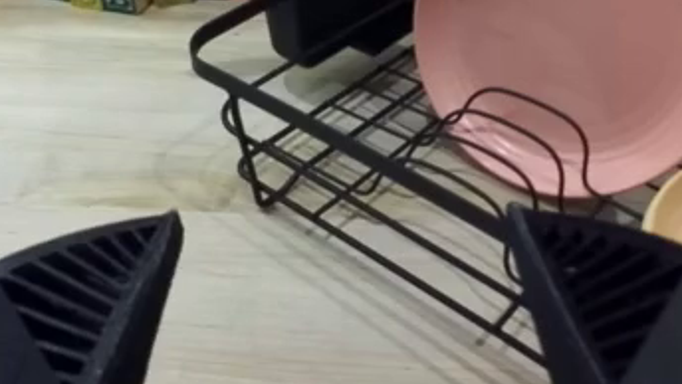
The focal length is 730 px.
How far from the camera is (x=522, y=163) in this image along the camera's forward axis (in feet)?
1.336

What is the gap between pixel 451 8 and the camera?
419 millimetres

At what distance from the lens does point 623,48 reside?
14.60 inches

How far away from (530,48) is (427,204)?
0.343 feet

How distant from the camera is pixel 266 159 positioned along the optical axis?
17.32 inches

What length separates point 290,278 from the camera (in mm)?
372

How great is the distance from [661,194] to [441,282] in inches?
4.43

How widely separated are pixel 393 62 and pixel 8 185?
0.832 feet

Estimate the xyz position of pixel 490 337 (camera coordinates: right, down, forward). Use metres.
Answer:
(0.070, 0.068, 0.346)

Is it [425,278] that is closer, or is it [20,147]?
[425,278]

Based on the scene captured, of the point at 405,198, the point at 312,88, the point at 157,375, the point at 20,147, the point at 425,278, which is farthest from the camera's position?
the point at 312,88

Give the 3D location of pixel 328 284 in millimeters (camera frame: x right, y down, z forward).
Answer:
(-7, 46, 370)

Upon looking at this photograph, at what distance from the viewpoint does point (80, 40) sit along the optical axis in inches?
21.35

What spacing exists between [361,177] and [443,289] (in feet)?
0.280

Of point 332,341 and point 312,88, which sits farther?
point 312,88

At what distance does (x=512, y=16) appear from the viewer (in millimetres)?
403

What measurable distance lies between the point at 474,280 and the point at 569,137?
9.7 cm

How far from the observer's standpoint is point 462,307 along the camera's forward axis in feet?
1.124

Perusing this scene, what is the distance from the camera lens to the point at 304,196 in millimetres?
415

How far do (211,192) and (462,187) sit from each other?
14.5 cm

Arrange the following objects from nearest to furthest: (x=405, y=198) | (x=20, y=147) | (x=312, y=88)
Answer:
1. (x=405, y=198)
2. (x=20, y=147)
3. (x=312, y=88)

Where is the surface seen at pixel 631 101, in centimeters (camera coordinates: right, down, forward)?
(15.0, -4.7, 37.5)
